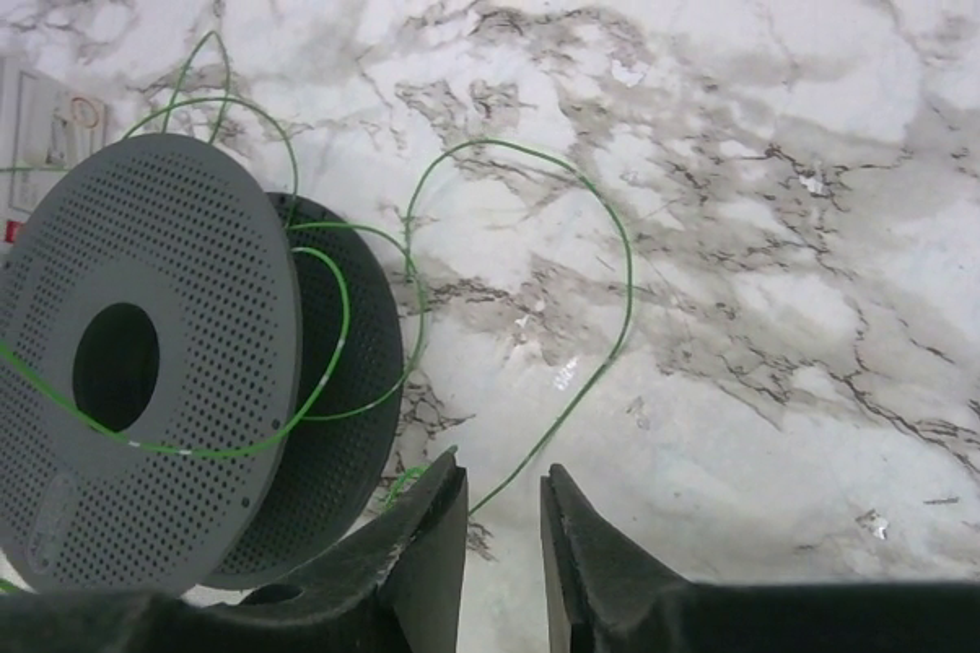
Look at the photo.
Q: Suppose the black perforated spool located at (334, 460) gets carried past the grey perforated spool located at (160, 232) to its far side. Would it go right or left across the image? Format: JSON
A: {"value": "left"}
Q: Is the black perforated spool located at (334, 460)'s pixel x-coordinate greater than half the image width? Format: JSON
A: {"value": "no"}
